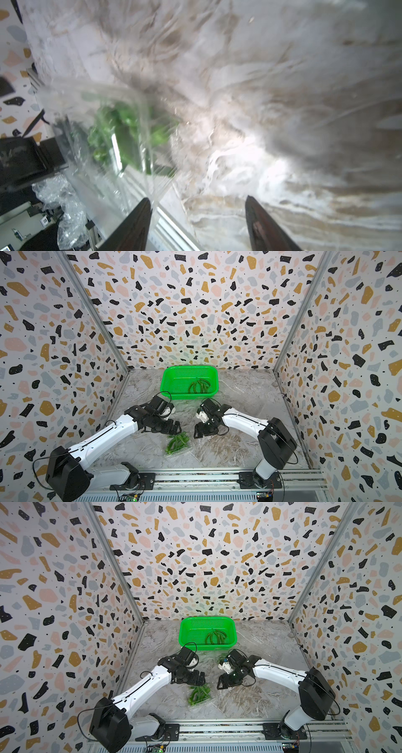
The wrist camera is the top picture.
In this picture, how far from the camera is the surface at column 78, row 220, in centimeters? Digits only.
55.7

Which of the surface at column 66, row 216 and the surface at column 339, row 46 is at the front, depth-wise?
surface at column 339, row 46

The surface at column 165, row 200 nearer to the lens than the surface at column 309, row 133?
no

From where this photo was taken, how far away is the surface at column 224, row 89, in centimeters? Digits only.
12.2

